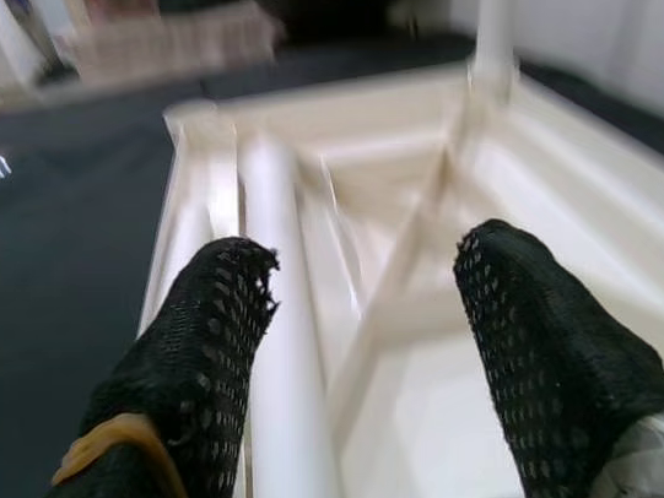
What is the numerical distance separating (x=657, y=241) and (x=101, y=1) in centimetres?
110.5

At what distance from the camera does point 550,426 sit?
0.218ft

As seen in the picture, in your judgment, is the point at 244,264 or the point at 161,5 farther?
the point at 161,5

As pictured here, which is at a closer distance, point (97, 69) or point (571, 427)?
point (571, 427)

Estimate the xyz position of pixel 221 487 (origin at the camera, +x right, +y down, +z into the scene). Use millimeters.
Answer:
(-15, 33, 69)

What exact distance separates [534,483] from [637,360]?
0.076 feet

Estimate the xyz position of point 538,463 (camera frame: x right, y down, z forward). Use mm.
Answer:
(28, 29, 70)

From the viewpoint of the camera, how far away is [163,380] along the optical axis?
0.200 ft

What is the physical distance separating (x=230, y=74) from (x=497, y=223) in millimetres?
796

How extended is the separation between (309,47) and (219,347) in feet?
2.905

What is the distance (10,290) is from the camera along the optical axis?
0.360 metres

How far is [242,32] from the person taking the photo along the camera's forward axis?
1.026m

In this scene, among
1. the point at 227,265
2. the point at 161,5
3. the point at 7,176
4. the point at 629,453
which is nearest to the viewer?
the point at 629,453

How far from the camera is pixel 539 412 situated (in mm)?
69

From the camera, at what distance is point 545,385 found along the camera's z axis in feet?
0.221

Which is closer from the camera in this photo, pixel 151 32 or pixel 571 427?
pixel 571 427

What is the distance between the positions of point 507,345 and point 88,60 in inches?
46.28

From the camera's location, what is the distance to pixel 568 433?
2.48 inches

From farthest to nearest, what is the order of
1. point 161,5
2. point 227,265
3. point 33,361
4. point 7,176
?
point 161,5
point 7,176
point 33,361
point 227,265

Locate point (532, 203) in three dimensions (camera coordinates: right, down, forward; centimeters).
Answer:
(12.0, -2.8, 30.2)

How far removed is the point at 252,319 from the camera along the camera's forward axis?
0.284 ft

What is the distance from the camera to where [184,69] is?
105.8 centimetres

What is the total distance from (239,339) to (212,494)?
0.072ft
